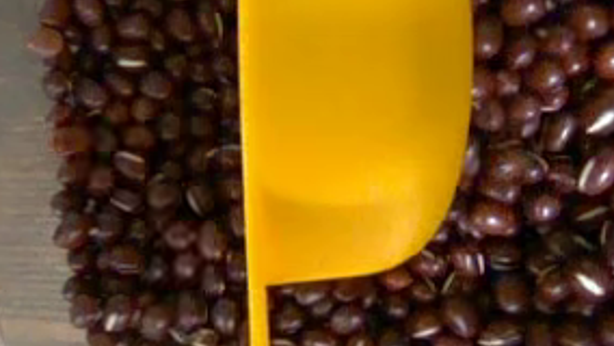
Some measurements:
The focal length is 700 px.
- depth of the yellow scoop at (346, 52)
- approx. 9.8cm
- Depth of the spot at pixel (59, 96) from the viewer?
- approx. 12.8cm
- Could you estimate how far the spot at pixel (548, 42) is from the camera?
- approx. 10.9cm
